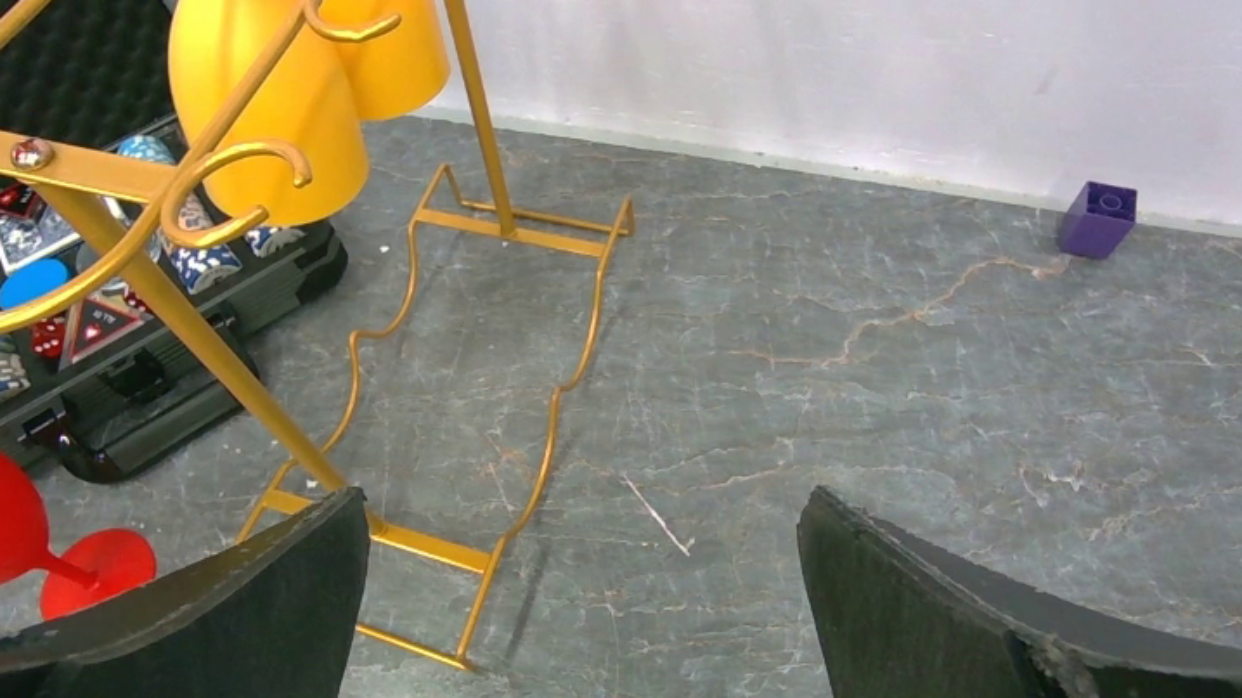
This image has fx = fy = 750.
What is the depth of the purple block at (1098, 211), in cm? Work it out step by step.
True size ~ 4.9 cm
Edges: (1091, 256), (1104, 184)
Size in the image = sqrt((1104 - 1091)**2 + (256 - 184)**2) = 73 px
Distance from the camera = focal length * true size / size in the image = 750 * 4.9 / 73 = 50.3 cm
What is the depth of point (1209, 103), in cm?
49.3
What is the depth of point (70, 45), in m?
0.600
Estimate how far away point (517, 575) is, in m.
0.464
